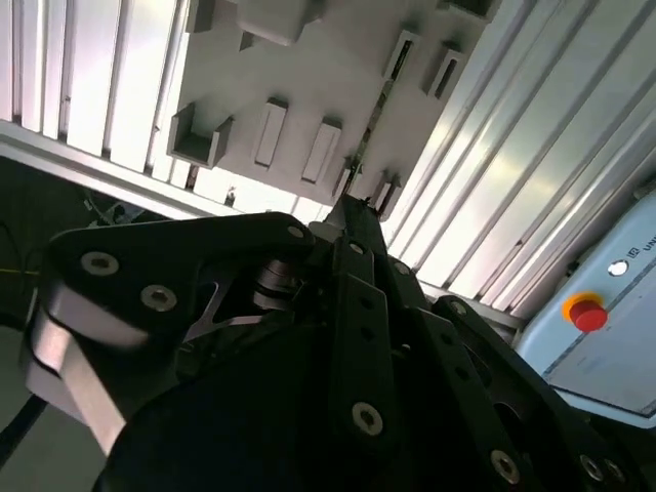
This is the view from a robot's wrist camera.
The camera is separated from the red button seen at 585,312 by 366 millimeters.
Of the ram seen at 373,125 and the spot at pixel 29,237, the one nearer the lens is the ram seen at 373,125.
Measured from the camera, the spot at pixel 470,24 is 296 millimeters away.
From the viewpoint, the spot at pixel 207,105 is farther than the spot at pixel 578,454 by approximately 255 millimeters.
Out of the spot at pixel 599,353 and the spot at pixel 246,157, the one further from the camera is the spot at pixel 599,353.
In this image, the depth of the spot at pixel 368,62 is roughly 313 millimeters.
